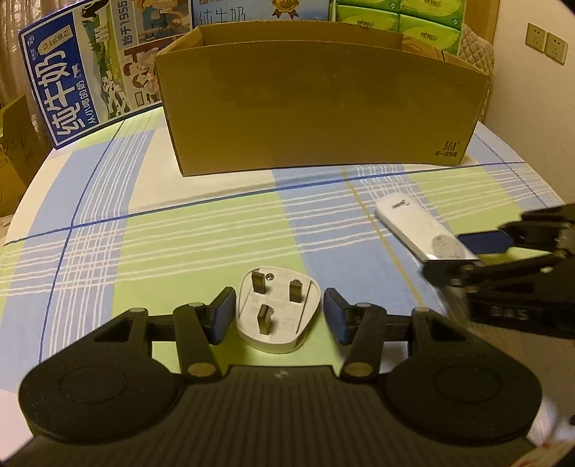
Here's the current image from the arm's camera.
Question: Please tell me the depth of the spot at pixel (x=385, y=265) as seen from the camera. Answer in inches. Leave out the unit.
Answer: 7.4

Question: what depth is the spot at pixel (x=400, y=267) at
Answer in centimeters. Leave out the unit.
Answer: 18.6

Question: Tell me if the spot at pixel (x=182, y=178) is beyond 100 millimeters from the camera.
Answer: yes

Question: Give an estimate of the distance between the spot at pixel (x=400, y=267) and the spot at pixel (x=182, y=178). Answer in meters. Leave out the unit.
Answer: 0.216

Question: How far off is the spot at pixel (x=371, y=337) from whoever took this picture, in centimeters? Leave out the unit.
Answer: 7.7

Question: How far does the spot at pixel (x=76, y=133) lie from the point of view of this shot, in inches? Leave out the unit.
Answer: 12.5

